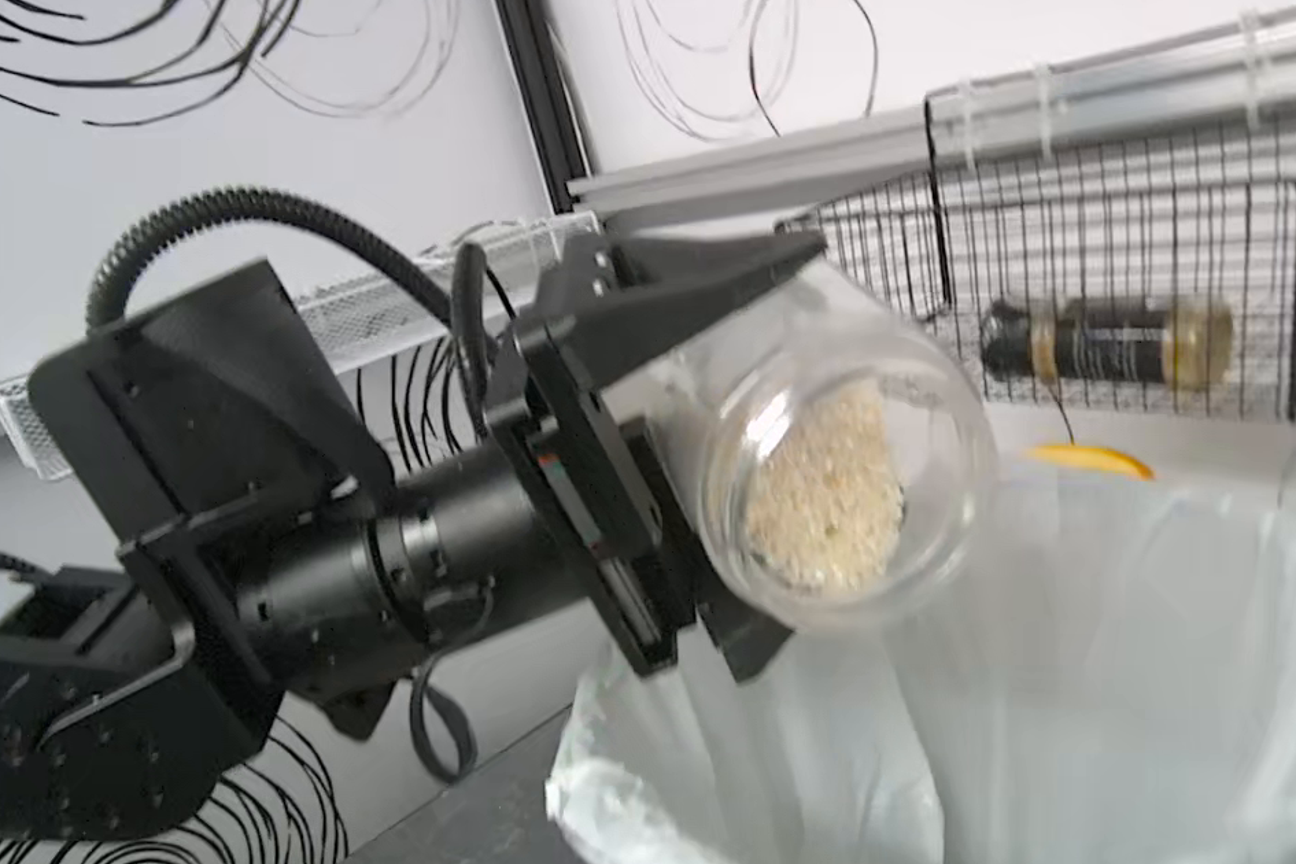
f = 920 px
[request] need width of the rice
(in millimetres) Digits only.
[reply] 44
